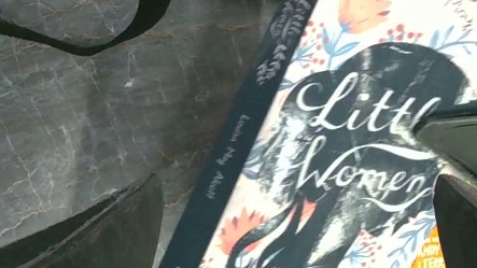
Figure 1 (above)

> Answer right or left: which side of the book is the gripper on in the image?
left
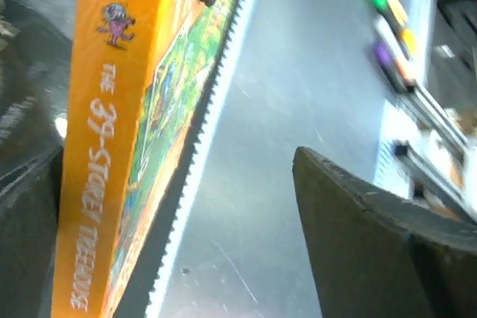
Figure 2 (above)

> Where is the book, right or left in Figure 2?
left
